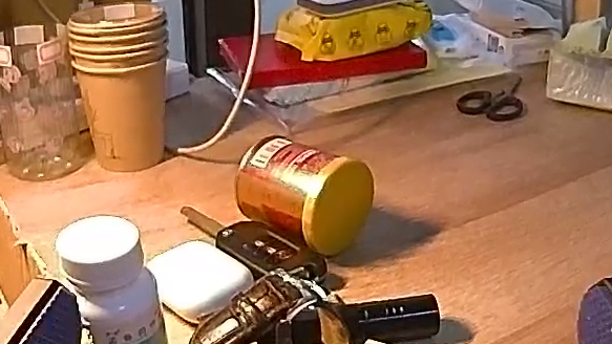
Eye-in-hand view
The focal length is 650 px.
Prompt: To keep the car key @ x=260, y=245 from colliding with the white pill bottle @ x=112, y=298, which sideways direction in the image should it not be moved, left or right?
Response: left

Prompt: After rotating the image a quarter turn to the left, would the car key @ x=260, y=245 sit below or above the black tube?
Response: below

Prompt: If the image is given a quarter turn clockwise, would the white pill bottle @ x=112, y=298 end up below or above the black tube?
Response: above

